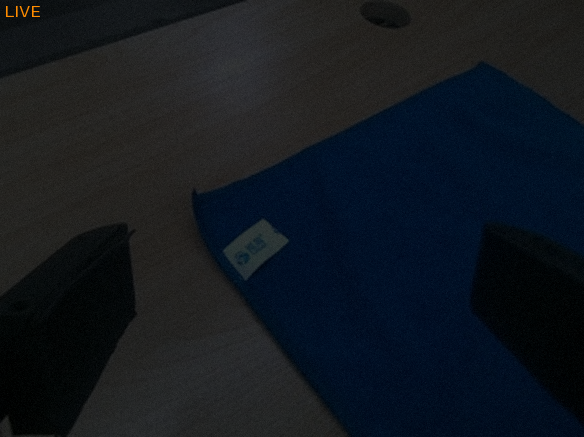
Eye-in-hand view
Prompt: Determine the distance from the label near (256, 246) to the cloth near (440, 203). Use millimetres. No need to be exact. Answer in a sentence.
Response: The distance separating the label near (256, 246) and the cloth near (440, 203) is roughly 122 mm.

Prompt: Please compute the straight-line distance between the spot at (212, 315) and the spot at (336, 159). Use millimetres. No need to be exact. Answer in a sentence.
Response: The distance separating the spot at (212, 315) and the spot at (336, 159) is roughly 132 mm.

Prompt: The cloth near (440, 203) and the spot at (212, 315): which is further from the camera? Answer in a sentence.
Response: In this photo, of the cloth near (440, 203) and the spot at (212, 315), the more distant one is the cloth near (440, 203).

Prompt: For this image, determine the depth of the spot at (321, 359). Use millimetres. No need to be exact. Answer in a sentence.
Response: In camera coordinates, the spot at (321, 359) has a depth of 190 mm.

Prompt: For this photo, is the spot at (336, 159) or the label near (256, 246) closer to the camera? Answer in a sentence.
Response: Between the spot at (336, 159) and the label near (256, 246), the lens is nearest to the label near (256, 246).

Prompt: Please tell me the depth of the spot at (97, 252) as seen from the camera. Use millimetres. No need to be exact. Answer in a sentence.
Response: The z-distance from the camera to the spot at (97, 252) is 77 mm.

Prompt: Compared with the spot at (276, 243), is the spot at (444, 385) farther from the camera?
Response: no

